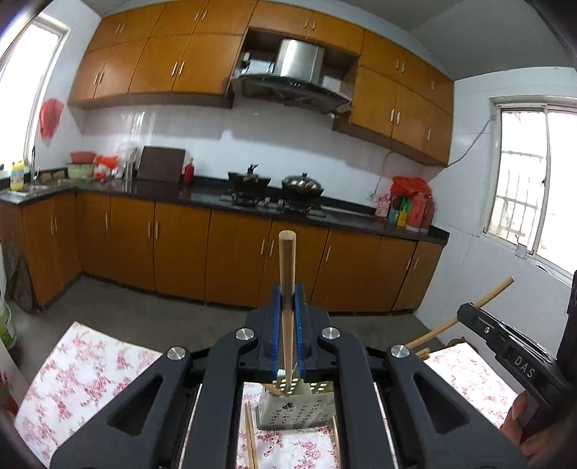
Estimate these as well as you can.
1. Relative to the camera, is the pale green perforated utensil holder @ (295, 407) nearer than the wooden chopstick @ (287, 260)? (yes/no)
no
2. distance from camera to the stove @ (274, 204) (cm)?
Around 149 cm.
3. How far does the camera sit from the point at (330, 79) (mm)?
1628 mm from the camera.
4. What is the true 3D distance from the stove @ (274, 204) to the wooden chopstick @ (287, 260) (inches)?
About 55 in.
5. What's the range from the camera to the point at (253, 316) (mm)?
It's roughly 92 mm from the lens.
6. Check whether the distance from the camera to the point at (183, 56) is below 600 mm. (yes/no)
no
